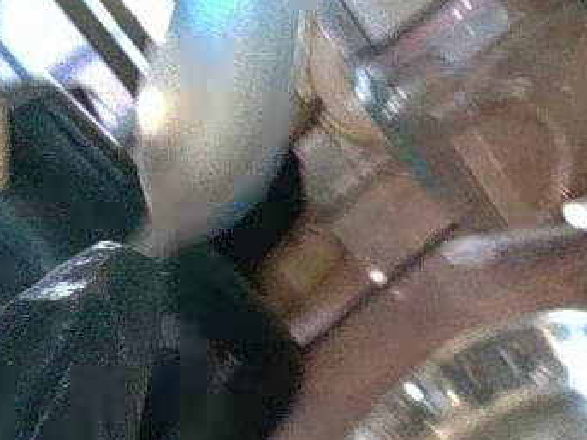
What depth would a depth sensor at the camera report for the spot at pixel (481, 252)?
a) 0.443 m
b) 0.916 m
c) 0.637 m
a
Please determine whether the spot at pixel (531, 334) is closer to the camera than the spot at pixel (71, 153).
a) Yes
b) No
a
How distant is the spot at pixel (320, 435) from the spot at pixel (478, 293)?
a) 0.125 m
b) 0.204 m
a
